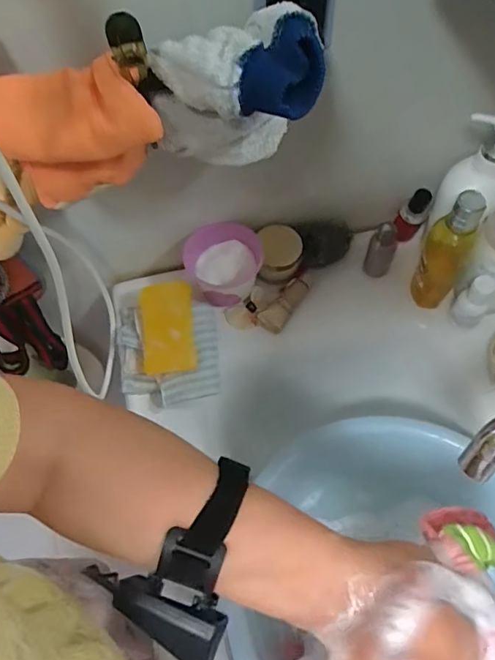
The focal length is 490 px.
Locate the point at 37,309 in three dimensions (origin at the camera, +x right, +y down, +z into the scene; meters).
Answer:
(-0.255, -0.025, 0.599)

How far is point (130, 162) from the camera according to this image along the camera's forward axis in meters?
0.364

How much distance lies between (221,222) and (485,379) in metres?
0.341

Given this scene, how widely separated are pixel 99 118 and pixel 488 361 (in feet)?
1.481

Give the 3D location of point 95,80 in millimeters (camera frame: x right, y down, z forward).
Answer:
(-102, -167, 325)

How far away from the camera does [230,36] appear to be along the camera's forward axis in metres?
0.314

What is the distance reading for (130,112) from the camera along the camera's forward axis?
0.329m

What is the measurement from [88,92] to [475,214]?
35.3cm

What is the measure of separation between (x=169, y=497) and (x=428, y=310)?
0.411 metres

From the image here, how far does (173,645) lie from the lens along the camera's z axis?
0.304m

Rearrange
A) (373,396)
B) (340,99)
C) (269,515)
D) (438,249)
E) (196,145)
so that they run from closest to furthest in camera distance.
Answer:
(269,515)
(196,145)
(340,99)
(438,249)
(373,396)

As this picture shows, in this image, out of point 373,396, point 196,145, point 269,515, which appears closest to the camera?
point 269,515

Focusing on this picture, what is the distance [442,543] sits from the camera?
1.094ft

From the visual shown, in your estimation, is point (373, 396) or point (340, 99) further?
point (373, 396)

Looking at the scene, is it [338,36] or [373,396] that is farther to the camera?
[373,396]

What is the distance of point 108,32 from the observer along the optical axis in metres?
0.306

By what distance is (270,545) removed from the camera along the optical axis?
0.296 m

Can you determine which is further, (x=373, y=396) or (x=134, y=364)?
(x=373, y=396)

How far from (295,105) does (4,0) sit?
275 mm

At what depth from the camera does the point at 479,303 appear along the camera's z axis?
20.59 inches

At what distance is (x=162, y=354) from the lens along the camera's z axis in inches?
20.89

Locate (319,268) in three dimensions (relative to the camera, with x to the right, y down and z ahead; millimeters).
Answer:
(91, -78, 617)

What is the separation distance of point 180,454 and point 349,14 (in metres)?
0.366
